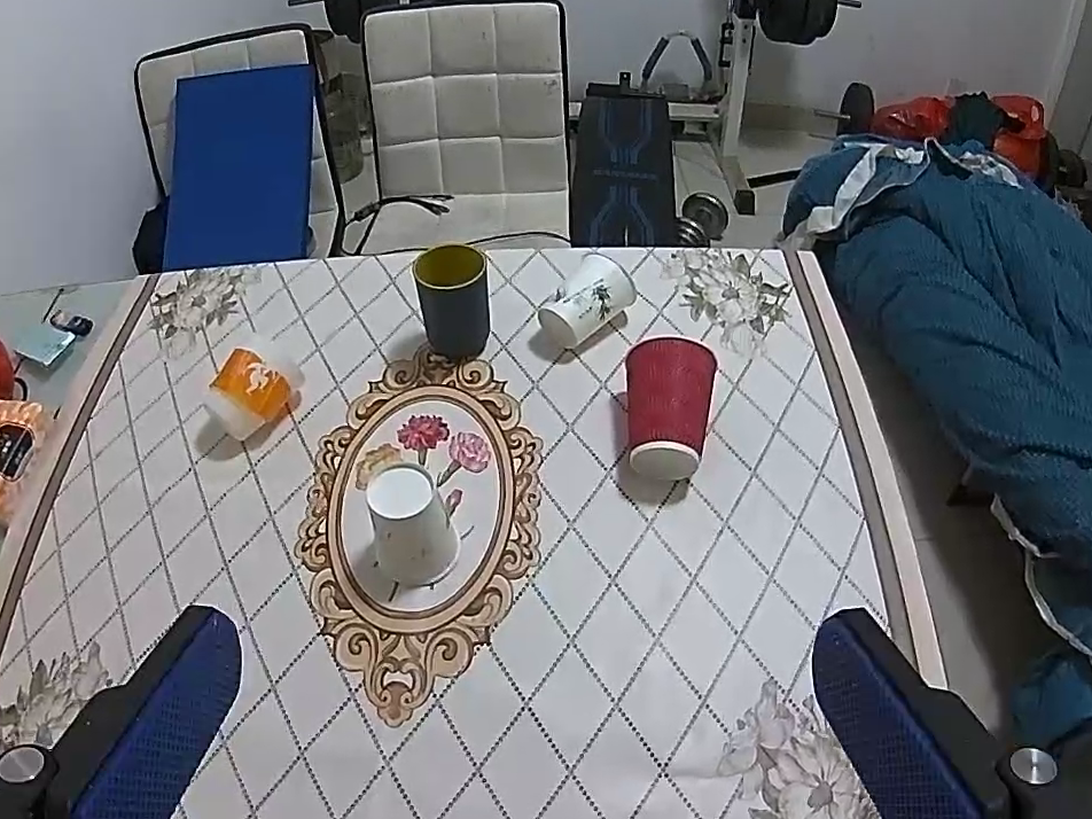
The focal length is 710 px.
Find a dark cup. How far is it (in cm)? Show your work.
Position in the image: (449, 277)
Opposite edges: (449, 244), (455, 360)
Size in the image = sqrt((455 - 449)^2 + (360 - 244)^2) = 116 px
Real size: about 11.6 cm
Depth = focal length * real size / size in the image = 710 * 11.6 / 116 = 71.0 cm
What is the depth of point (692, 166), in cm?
222.6
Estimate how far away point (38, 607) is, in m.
0.545
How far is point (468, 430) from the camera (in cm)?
66.3
